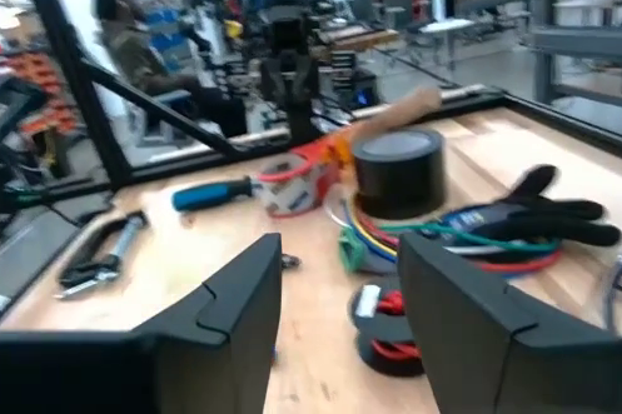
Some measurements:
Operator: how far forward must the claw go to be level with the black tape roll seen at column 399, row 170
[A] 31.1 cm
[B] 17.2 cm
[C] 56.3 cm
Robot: A
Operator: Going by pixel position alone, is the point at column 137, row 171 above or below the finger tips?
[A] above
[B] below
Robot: A
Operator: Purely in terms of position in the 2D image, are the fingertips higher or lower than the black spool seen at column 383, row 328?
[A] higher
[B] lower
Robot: A
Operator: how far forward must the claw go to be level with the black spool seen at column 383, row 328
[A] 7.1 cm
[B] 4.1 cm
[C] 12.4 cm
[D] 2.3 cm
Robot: C
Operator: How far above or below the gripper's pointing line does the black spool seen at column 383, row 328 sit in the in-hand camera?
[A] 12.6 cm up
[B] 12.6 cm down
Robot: B
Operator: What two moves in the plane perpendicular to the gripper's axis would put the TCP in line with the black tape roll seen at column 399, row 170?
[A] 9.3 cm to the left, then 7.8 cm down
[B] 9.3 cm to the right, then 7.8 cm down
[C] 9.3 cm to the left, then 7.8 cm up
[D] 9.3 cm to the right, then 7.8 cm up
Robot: B
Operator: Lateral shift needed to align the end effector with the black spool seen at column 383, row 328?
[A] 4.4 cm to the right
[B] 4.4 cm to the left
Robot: A
